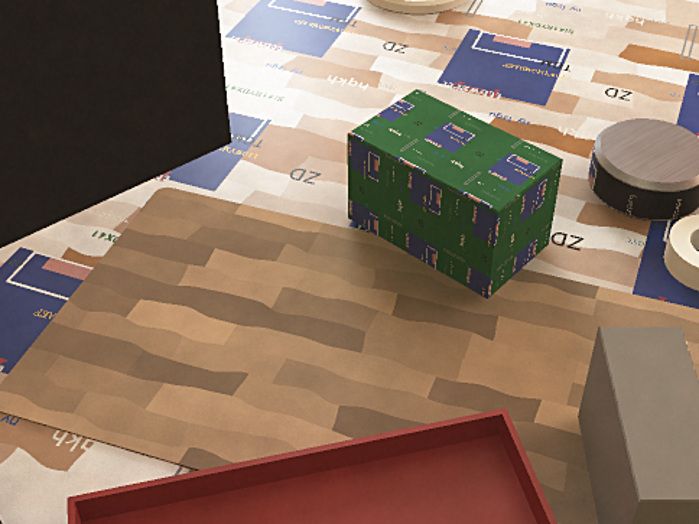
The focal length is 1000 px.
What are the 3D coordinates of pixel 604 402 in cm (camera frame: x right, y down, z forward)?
(13.0, 7.1, 50.9)

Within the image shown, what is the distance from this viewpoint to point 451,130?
2.146 ft

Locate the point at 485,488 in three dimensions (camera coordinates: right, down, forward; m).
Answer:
(0.073, 0.121, 0.536)

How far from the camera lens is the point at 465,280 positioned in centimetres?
64.9

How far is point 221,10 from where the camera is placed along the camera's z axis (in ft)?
3.027

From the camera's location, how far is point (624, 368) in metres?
0.500

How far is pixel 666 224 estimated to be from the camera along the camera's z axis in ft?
2.296

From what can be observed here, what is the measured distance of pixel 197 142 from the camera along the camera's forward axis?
54.6cm

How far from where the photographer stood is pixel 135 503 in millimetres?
525

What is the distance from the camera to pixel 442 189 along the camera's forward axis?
618 millimetres

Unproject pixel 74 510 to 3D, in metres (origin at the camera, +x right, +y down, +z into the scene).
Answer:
(-0.136, 0.123, 0.509)

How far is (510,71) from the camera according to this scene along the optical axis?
0.847 meters
